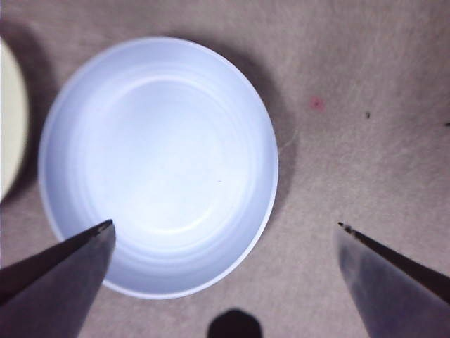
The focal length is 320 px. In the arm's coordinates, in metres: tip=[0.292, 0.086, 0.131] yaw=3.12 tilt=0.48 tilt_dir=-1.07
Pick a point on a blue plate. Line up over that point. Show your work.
Blue plate: at (158, 165)
Spot straight below the gripper: (264, 208)
Offset right in the picture ~ -0.095 m
Offset up in the picture ~ 0.033 m
Picture right, in the arm's axes = (cos(yaw), sin(yaw)) = (cos(3.12), sin(3.12)) = (-1.000, 0.022)
Picture up, in the arm's axes = (-sin(yaw), cos(yaw)) = (-0.022, -1.000)
Move = offset right * picture right + offset up * picture up = -0.095 * (-1.000, 0.022) + 0.033 * (-0.022, -1.000) = (0.094, -0.035) m
Goal = tip + move = (0.292, 0.086) + (0.094, -0.035) = (0.386, 0.051) m
Length of the move = sqrt(0.094**2 + (-0.035)**2) = 0.100 m
Lined up before moving (within 0.02 m)? 0.100 >= 0.02, so no
